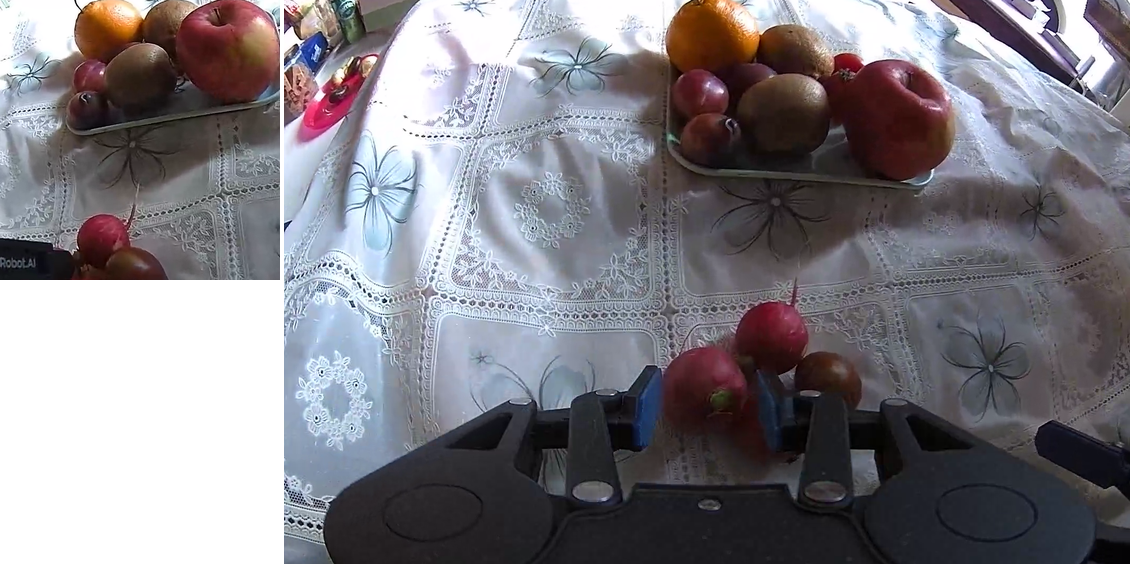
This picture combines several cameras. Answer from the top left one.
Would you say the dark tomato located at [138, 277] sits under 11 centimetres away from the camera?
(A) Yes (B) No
(B)
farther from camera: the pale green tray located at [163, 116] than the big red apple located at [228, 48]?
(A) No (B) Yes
(B)
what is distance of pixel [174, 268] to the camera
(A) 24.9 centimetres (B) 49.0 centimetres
(A)
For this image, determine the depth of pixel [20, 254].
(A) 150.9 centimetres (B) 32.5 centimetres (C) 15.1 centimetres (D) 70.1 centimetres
(C)
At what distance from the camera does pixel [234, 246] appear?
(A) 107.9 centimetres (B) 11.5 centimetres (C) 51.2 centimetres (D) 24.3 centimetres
(D)
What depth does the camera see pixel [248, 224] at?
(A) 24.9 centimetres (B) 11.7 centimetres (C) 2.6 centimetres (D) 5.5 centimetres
(A)
